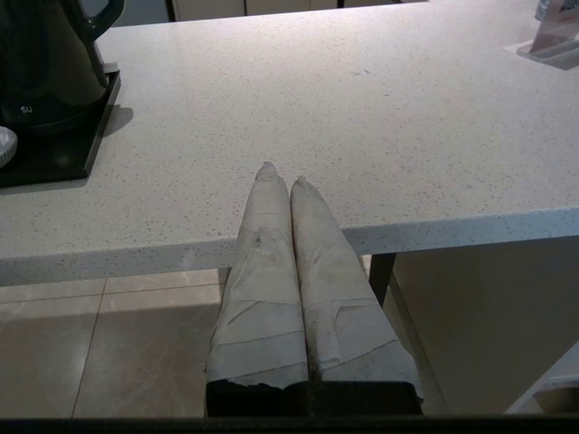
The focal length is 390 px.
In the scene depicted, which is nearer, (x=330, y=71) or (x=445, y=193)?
(x=445, y=193)

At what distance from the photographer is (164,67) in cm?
56.5

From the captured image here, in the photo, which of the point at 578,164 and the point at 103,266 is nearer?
the point at 103,266

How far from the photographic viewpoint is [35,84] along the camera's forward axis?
1.295 ft

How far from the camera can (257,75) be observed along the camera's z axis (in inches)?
20.95

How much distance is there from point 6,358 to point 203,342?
619 millimetres

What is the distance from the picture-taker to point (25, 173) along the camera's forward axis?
1.205 ft

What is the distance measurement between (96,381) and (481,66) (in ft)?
3.948

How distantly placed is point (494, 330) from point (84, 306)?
1.196 meters

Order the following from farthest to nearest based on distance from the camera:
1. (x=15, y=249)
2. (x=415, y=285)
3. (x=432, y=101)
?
(x=415, y=285), (x=432, y=101), (x=15, y=249)

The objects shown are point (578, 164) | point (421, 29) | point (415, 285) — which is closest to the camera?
point (578, 164)

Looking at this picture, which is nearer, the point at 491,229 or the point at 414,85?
the point at 491,229

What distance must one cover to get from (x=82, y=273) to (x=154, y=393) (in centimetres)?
91.0

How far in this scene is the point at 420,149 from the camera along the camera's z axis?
0.396 m

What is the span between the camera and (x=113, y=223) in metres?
0.329

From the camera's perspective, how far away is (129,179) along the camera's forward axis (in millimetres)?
374

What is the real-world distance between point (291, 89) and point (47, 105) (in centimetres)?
29.0

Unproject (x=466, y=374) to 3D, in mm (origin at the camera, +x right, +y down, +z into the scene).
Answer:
(387, 346, 884)

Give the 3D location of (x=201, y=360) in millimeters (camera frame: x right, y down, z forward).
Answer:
(-268, 433, 1143)

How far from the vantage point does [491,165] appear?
1.228ft

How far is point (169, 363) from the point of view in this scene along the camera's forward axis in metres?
1.132

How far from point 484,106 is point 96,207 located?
424 millimetres

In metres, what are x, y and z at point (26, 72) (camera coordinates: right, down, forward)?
(-0.277, -0.153, 0.383)
